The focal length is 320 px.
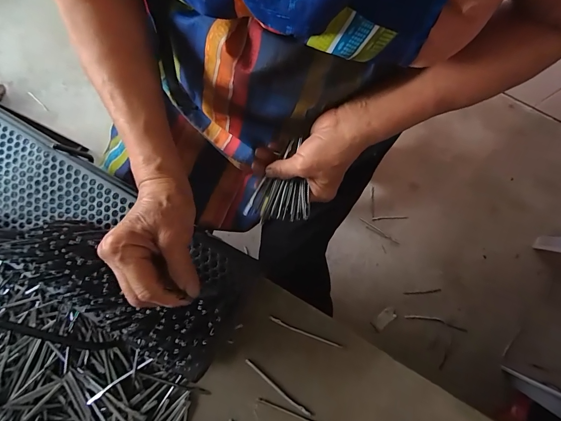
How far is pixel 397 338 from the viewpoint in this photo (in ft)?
2.973

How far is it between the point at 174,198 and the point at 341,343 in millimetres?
298

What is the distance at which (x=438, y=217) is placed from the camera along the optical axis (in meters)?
0.939

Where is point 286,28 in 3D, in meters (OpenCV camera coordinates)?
(0.004, -0.114, 0.193)

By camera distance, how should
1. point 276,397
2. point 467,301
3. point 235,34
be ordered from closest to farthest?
1. point 235,34
2. point 276,397
3. point 467,301

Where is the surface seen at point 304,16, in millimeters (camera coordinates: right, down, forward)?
(15, -114, 181)

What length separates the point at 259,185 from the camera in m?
0.378

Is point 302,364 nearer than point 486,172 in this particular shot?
Yes

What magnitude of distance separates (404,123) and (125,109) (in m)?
0.263

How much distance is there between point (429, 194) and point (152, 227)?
87.5 centimetres

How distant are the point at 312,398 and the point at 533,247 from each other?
840mm

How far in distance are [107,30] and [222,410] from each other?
459 millimetres

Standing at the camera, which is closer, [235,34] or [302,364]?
[235,34]

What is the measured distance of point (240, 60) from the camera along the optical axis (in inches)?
10.97

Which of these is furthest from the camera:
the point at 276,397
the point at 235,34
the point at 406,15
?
the point at 276,397

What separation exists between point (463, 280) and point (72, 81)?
1399mm

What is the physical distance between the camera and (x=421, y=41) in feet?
0.714

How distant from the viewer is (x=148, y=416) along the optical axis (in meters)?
0.446

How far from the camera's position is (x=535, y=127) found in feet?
2.970

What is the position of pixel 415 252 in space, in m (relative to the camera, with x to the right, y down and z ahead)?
(0.398, 0.120, 0.936)

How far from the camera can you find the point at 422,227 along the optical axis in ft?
3.090

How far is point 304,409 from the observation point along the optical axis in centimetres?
43.7

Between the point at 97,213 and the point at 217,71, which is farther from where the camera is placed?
the point at 97,213
